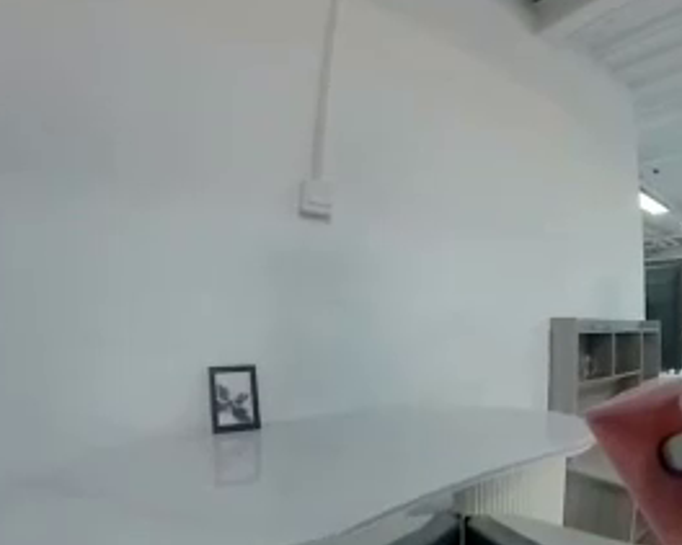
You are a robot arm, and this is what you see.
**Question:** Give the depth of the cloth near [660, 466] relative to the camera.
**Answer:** 6.6 in or so.

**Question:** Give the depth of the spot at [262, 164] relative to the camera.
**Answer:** 42.1 in or so.

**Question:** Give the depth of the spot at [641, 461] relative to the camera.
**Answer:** 7.0 in or so.

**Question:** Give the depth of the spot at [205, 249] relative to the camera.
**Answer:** 38.8 in or so.

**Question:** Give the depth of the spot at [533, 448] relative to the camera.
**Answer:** 25.8 in or so.

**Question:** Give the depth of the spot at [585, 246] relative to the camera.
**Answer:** 63.7 in or so.

